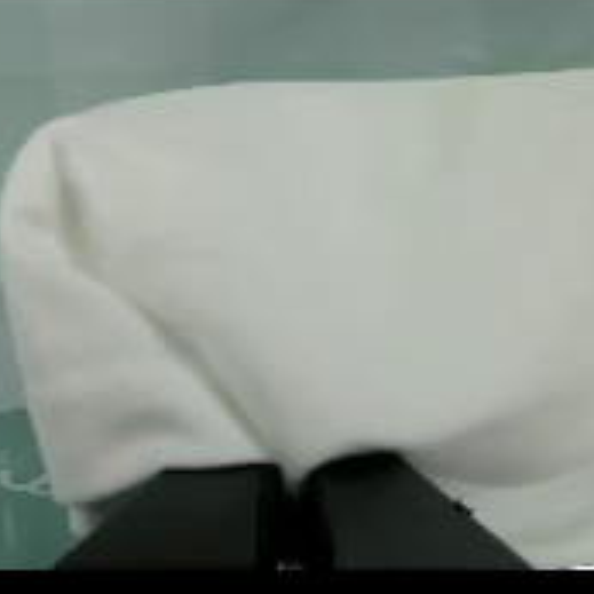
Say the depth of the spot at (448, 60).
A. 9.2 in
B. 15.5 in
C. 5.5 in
A. 9.2 in

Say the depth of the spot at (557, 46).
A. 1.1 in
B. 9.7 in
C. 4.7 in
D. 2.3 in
B. 9.7 in

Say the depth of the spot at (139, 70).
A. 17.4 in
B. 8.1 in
B. 8.1 in

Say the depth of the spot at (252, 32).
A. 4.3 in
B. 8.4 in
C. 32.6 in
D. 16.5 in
B. 8.4 in

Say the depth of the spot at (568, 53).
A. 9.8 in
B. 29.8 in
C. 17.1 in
A. 9.8 in

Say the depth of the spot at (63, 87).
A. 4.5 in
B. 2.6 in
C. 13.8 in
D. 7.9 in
D. 7.9 in

